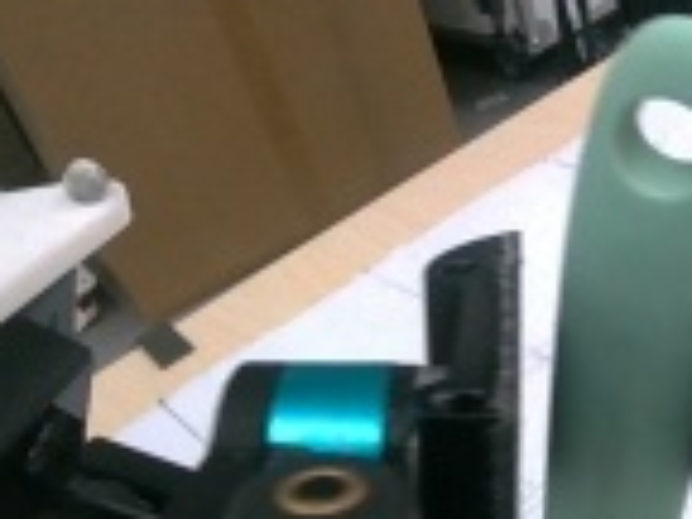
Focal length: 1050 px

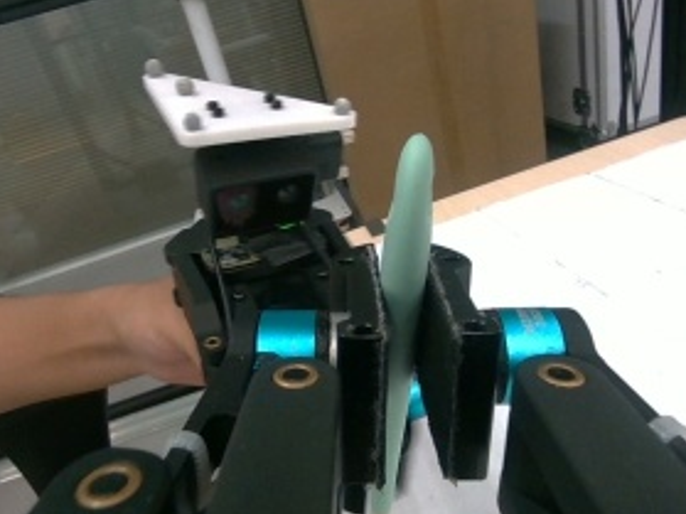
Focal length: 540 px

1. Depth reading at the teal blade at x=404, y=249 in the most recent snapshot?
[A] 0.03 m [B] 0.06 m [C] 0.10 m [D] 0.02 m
C
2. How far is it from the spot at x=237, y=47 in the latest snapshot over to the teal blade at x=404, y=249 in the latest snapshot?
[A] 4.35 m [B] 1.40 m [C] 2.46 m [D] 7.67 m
C
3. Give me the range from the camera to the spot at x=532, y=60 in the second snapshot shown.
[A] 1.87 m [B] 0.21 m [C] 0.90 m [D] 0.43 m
A
